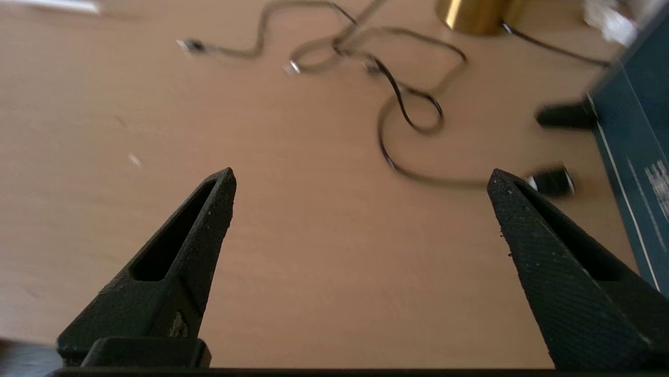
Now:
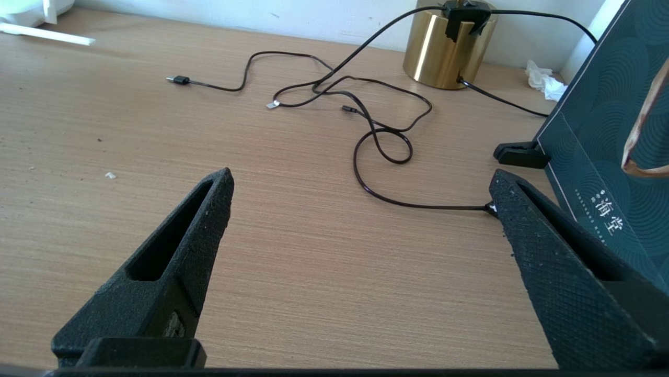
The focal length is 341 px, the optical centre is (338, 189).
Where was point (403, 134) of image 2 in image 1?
[433, 97]
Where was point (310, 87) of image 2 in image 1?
[330, 43]
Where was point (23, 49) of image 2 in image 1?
[34, 18]
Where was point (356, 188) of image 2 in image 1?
[381, 162]
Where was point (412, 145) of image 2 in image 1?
[442, 109]
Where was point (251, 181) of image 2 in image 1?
[270, 159]
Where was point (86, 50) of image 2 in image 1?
[95, 17]
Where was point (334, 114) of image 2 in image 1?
[357, 75]
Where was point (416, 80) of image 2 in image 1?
[449, 26]
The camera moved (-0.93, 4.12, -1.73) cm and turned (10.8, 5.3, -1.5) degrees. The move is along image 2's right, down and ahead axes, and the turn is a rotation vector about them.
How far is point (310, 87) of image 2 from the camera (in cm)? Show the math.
Match in image 1: (330, 43)
Lens distortion: small
Corrected for the turn = (330, 43) rotated by (-10.8, -5.3, 1.5) degrees = (302, 113)
Shift in y = 113 − 87 = 26 px
Pixels from centre = 113 − 189 = -76 px
Depth = (focal length × move down − pixels from centre × move ahead) ÷ shift = (341 × 4.12 − (-76) × (-1.73)) ÷ 26 = (1404.92 − 131.48) ÷ 26 = 1273.44 ÷ 26 = 49.0 cm
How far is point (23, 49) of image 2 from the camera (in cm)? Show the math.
Match in image 1: (34, 18)
Lens distortion: small
Corrected for the turn = (34, 18) rotated by (-10.8, -5.3, 1.5) degrees = (4, 73)
Shift in y = 73 − 49 = 24 px
Pixels from centre = 73 − 189 = -116 px
Depth = (focal length × move down − pixels from centre × move ahead) ÷ shift = (341 × 4.12 − (-116) × (-1.73)) ÷ 24 = (1404.92 − 200.68) ÷ 24 = 1204.24 ÷ 24 = 50.2 cm
